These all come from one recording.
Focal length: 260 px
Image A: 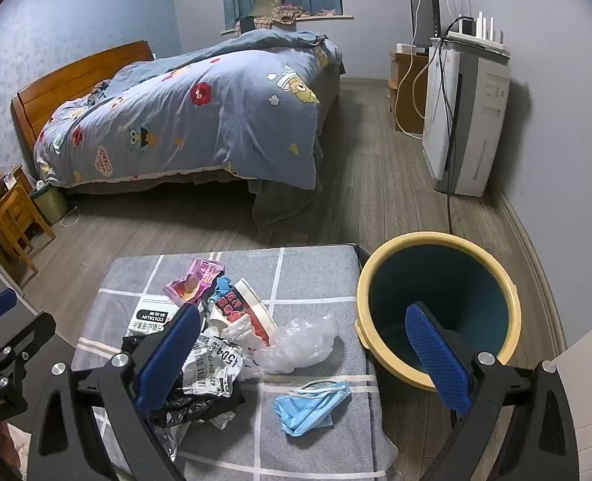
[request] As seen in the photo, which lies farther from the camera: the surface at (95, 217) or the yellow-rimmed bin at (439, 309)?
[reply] The surface at (95, 217), I'd say.
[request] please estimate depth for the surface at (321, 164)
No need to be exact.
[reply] Around 111 cm.
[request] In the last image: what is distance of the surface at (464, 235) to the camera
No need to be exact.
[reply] The camera is 72 cm from the surface at (464, 235).
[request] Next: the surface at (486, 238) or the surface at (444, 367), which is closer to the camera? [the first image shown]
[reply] The surface at (444, 367) sits closer.
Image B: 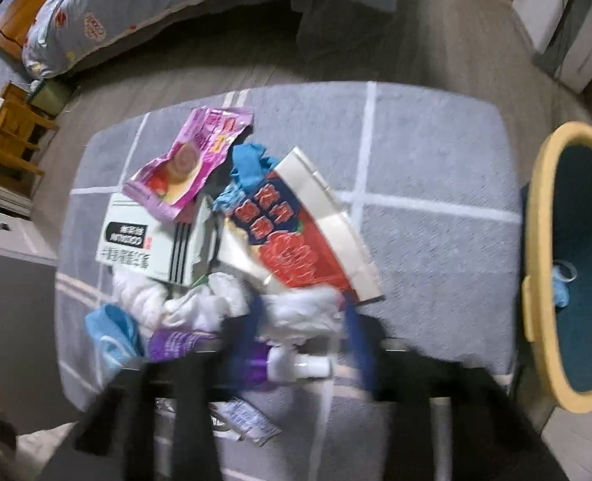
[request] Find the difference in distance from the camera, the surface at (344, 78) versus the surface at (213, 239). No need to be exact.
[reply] Close to 27 cm.
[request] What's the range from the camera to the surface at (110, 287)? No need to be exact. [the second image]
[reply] About 21 cm from the camera.
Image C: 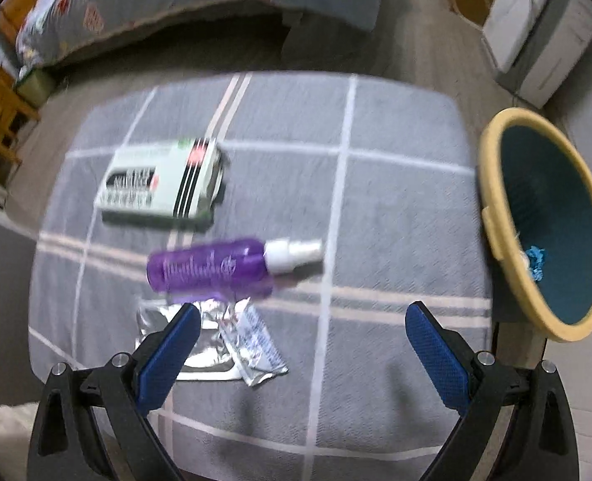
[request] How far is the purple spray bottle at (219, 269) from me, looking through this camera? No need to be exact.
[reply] Looks like 16 cm.
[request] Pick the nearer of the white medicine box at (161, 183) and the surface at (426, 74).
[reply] The white medicine box at (161, 183) is nearer.
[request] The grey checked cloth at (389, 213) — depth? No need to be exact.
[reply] The grey checked cloth at (389, 213) sits about 19 cm away.
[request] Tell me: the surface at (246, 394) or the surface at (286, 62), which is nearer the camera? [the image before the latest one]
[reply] That's the surface at (246, 394).
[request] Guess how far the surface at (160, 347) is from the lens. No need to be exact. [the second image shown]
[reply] It's about 15 cm away.
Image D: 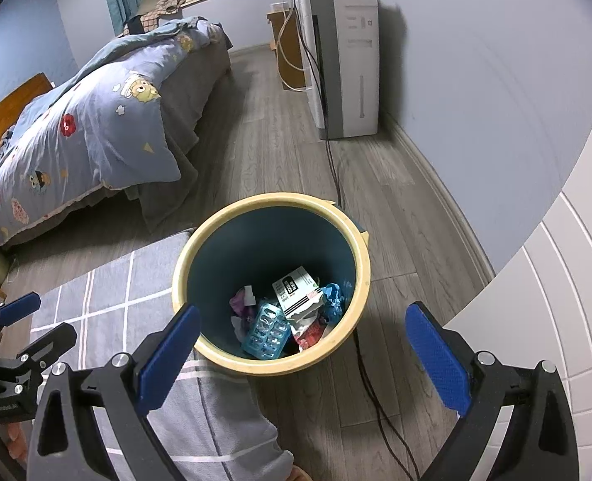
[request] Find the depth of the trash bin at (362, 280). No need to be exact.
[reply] Estimated at 28 cm.
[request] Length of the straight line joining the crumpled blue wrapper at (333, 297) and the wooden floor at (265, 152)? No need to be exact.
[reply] approx 70 cm
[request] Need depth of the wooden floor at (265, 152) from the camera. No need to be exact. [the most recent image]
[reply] The depth is 93 cm.
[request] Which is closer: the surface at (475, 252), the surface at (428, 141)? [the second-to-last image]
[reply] The surface at (475, 252) is closest.
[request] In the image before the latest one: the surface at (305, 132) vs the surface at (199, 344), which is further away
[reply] I'd go with the surface at (305, 132).
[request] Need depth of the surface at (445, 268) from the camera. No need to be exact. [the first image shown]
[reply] The depth is 40 cm.
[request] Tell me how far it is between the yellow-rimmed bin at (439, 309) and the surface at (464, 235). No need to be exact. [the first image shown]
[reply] About 41 cm apart.
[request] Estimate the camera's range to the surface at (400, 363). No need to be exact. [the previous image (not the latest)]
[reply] Looks like 16 cm.
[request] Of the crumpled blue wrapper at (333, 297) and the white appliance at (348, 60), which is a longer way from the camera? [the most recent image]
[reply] It's the white appliance.
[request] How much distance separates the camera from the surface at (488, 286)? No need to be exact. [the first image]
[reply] Its depth is about 33 cm.
